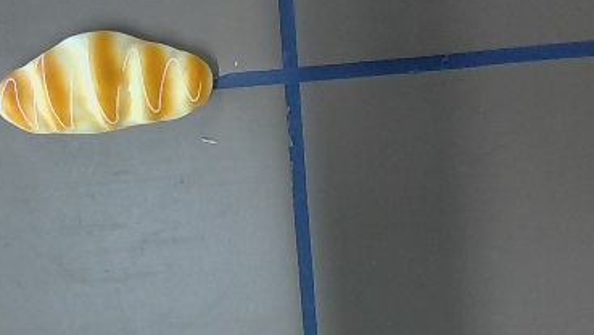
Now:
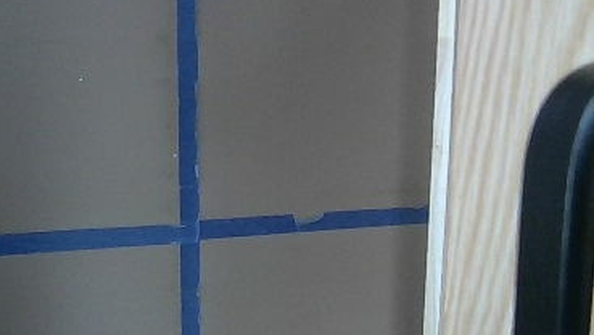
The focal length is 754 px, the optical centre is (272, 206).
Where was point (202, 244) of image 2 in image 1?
out of view
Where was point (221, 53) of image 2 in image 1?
out of view
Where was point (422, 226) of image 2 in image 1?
out of view
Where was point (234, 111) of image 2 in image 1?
out of view
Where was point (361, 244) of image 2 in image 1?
out of view
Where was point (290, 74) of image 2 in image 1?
out of view
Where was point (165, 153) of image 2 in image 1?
out of view
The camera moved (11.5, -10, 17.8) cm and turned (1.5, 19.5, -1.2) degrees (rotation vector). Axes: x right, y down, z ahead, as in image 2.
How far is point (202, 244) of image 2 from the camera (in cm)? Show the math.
Match in image 1: out of view, so can't triangulate
Depth by eye ≈ 36.3 cm
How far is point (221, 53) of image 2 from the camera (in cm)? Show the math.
Match in image 1: out of view, so can't triangulate
Depth by eye ≈ 34.6 cm
